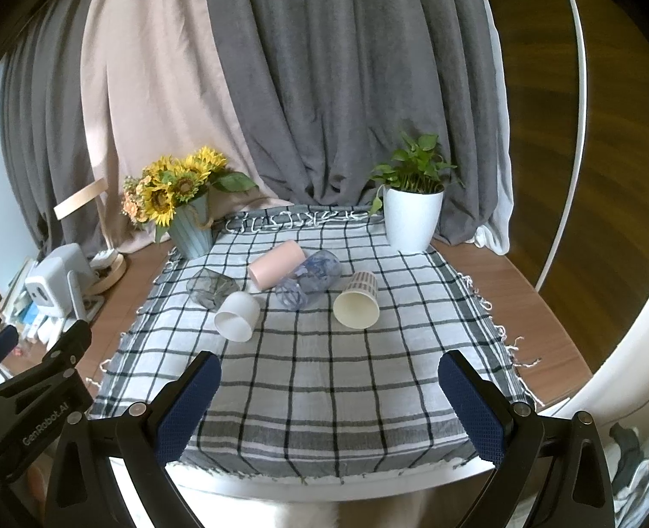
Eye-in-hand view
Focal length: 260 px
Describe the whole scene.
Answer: Several cups lie on a fringed checked cloth spread over a wooden surface, with gripper jaws reaching in from the bottom corners. A vase of flowers and a potted green plant stand near the back of the cloth. Curtains hang behind them, and a white device sits to the left.
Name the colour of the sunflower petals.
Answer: Yellow
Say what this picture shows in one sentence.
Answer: A robot gripper faces a group of cups on a checked cloth, with flowers and a potted plant in front of curtains.
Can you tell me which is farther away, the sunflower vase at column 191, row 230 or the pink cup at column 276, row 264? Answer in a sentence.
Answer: When the sunflower vase at column 191, row 230 and the pink cup at column 276, row 264 are compared by camera distance, the farther is the sunflower vase.
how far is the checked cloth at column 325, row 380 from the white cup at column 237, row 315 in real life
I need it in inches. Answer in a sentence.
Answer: The direct distance between the white cup at column 237, row 315 and the checked cloth at column 325, row 380 works out to 6.7 inches.
